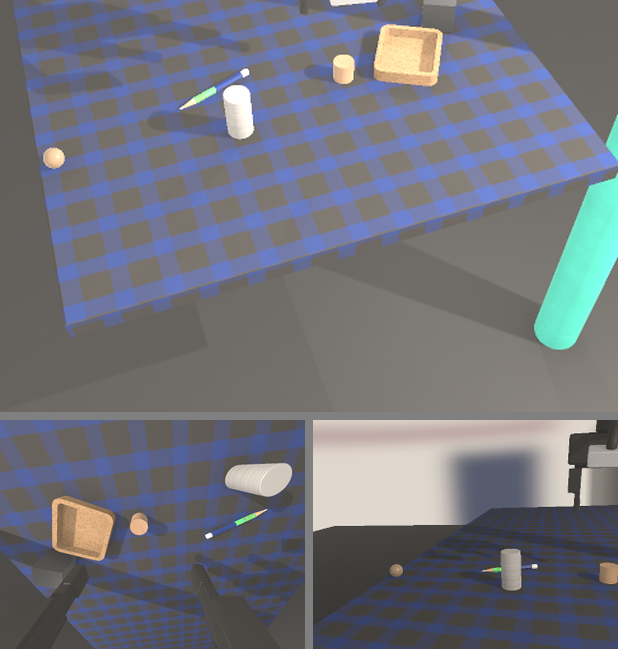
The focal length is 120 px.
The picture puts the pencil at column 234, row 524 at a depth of 22.1 cm.
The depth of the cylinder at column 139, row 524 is 18.6 cm.
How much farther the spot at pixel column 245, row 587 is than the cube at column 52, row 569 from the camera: 13.1 cm.
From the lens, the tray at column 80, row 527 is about 21.1 cm away.
